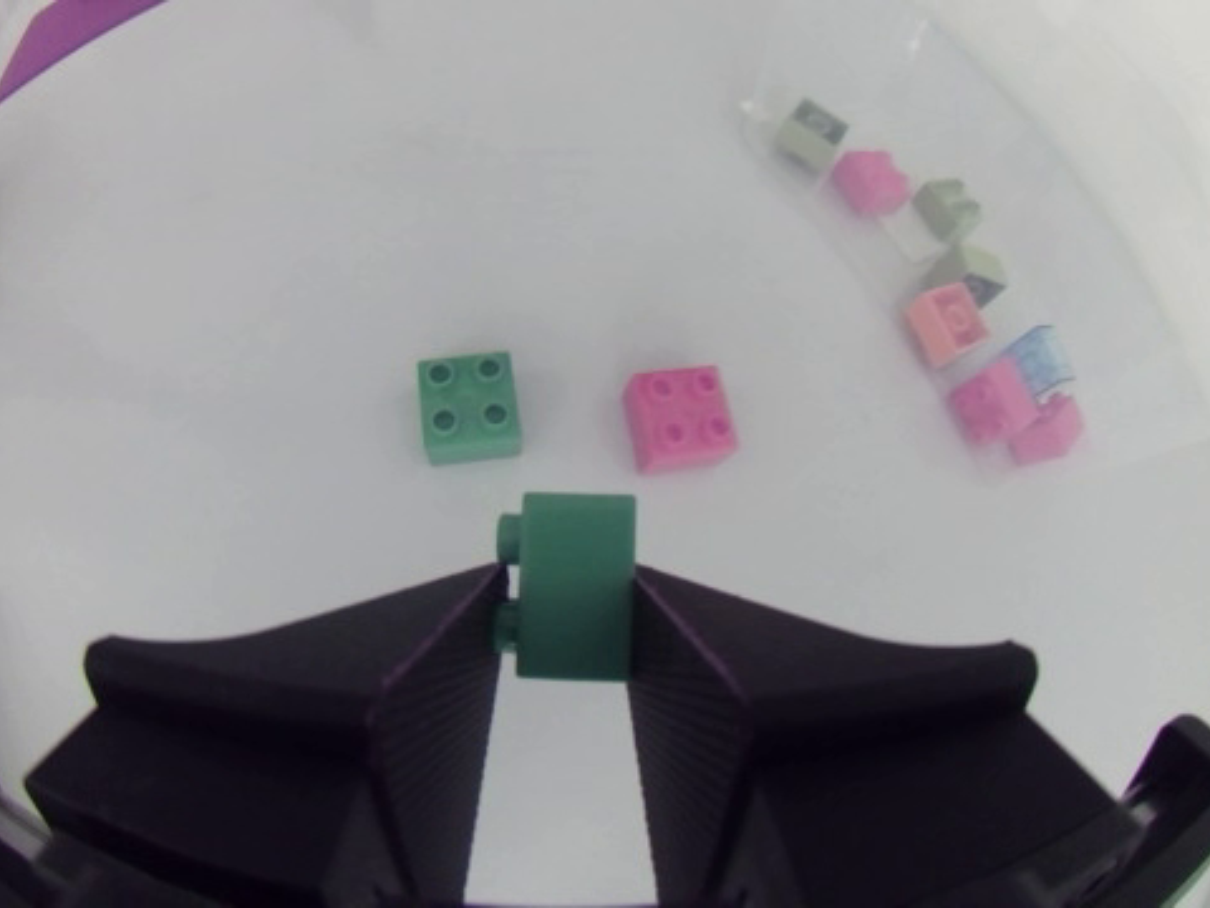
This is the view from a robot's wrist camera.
To reach the studded green brick at pixel x=971, y=268 starting at the pink brick at pixel x=679, y=419, which would be the wrong way to move in the image, left or right?
Left
Should a centred tool travel towards or away from the right side of the frame to grab the studded green brick at pixel x=971, y=268?
Towards
